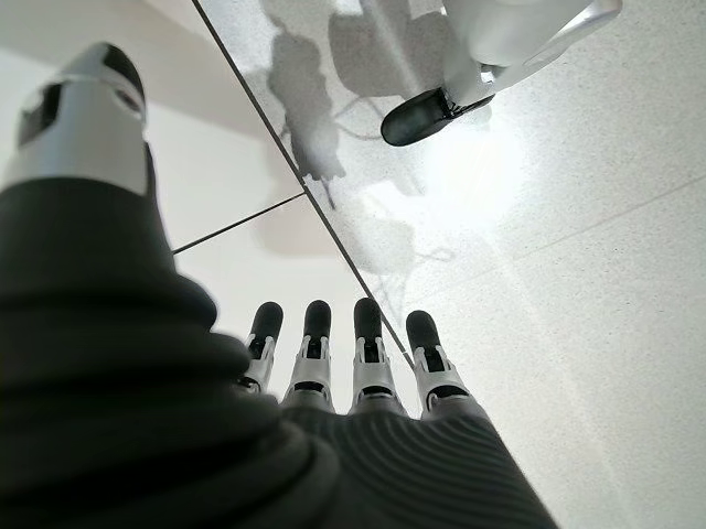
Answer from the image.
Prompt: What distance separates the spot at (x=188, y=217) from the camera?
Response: The spot at (x=188, y=217) appears at a camera distance of 11.3 in.

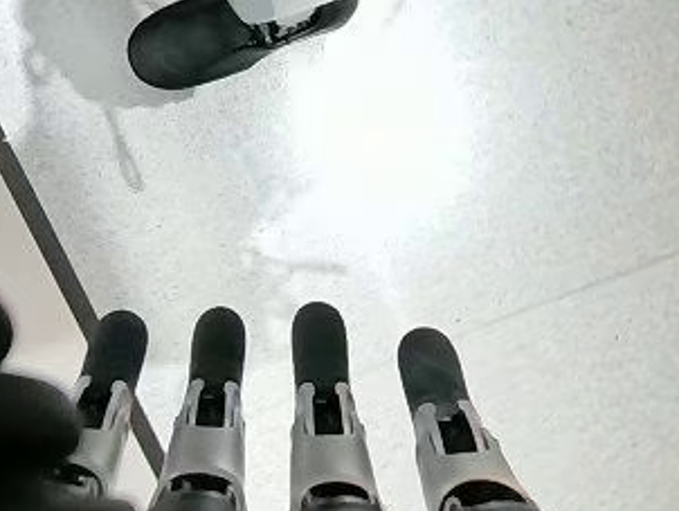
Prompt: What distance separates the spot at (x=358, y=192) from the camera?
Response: The spot at (x=358, y=192) appears at a camera distance of 23.6 in.

